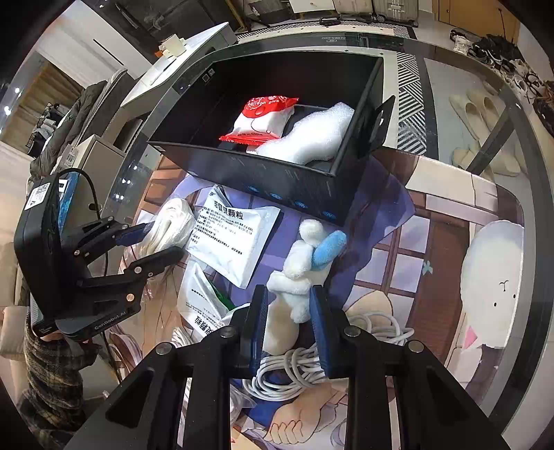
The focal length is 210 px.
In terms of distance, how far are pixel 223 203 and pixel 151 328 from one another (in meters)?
0.166

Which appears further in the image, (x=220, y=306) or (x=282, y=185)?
(x=220, y=306)

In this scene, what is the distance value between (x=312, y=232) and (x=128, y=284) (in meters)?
0.155

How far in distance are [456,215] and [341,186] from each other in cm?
11.1

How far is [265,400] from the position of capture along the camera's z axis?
0.462 feet

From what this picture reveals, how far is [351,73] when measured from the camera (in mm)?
125

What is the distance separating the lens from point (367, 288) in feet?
0.465

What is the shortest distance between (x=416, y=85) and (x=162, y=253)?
3.536 ft

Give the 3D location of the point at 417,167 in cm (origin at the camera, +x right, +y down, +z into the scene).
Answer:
(11.0, -6.2, 14.9)

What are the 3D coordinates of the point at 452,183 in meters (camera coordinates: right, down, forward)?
(0.140, -0.048, 0.136)

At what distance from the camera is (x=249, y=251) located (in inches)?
6.57

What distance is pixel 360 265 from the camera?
0.147 meters

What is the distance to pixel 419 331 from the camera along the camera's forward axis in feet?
0.400

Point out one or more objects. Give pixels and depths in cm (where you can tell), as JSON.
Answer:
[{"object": "white plush toy", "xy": [301, 273], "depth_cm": 12.4}, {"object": "red-and-white packet", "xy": [259, 121], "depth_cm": 17.4}, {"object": "coiled white cable", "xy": [294, 374]}]

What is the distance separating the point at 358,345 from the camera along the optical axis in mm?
67

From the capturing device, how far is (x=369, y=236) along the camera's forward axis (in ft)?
0.491

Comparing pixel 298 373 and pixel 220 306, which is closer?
pixel 298 373

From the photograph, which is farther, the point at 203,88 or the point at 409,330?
the point at 203,88
